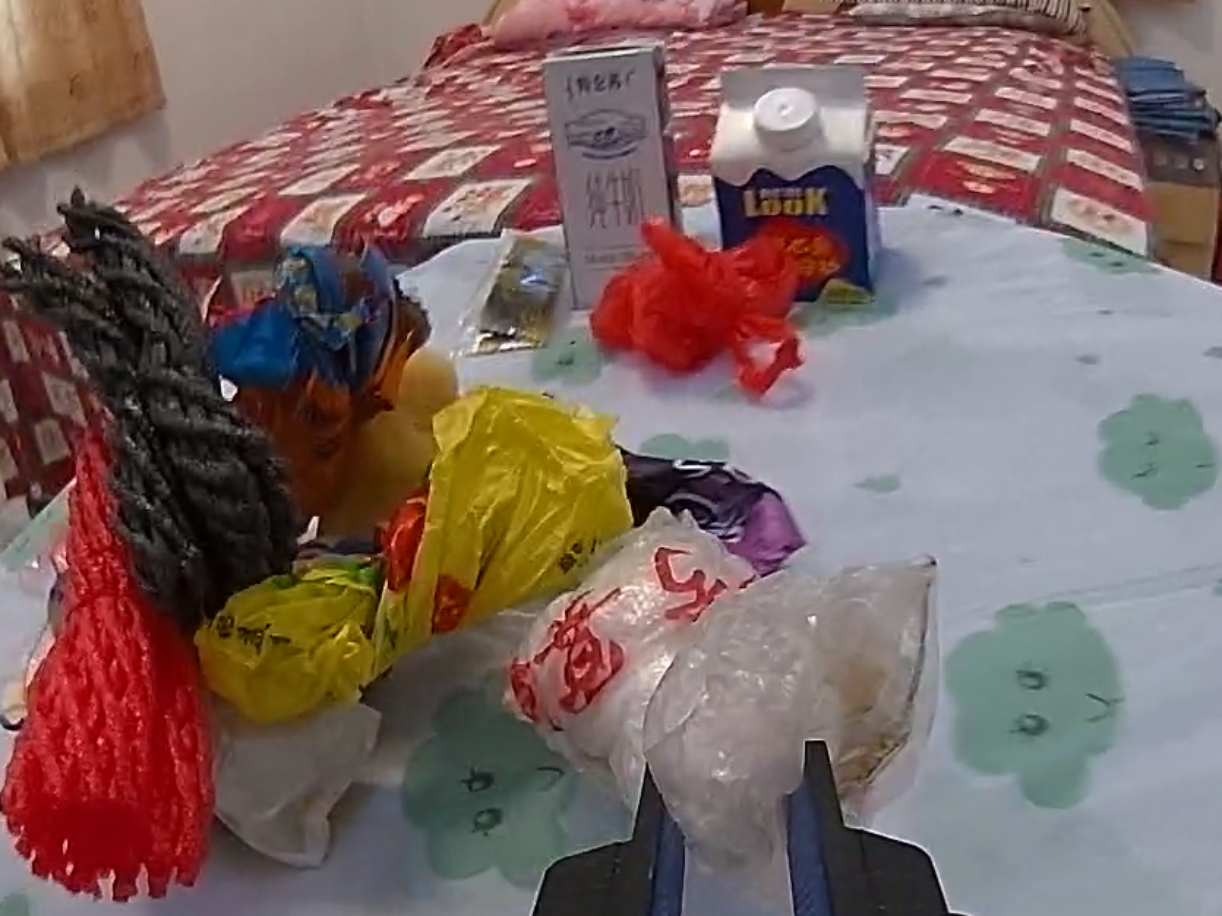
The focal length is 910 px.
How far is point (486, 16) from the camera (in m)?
2.519
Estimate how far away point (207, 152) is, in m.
2.236
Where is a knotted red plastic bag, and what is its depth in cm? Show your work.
Location: (690, 302)
Opposite edges: (686, 374), (721, 252)
Apparent size = sqrt((721 - 686)^2 + (374 - 252)^2) = 127 px
Physical size: about 5.2 cm
Depth = focal length * physical size / apparent size = 910 * 5.2 / 127 = 37.3 cm
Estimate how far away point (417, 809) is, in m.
0.202
